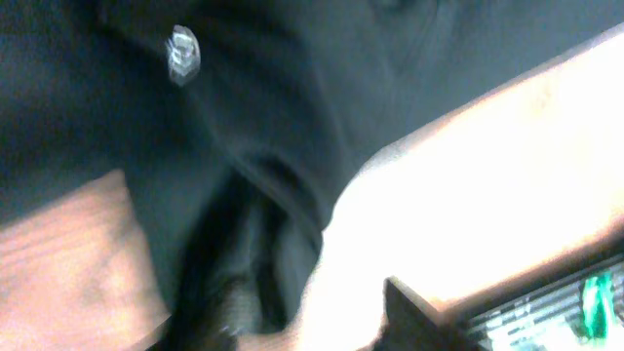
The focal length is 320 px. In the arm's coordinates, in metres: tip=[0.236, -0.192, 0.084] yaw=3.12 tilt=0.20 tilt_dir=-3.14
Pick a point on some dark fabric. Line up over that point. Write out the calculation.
Dark fabric: pixel (239, 149)
Spot straight below the gripper: (281, 166)
Offset right in the image ~ -0.021 m
Offset up in the image ~ 0.012 m
Image right, in the arm's axes = (cos(yaw), sin(yaw)) = (cos(3.12), sin(3.12)) = (-1.000, 0.022)
Image up, in the arm's axes = (-sin(yaw), cos(yaw)) = (-0.022, -1.000)
Move = offset right * image right + offset up * image up = -0.021 * (-1.000, 0.022) + 0.012 * (-0.022, -1.000) = (0.021, -0.012) m
New position = tip + move = (0.236, -0.192) + (0.021, -0.012) = (0.257, -0.204) m
Length of the move = sqrt(0.021**2 + (-0.012)**2) = 0.024 m
Lined up to begin with (within 0.02 m)? 0.024 >= 0.02, so no
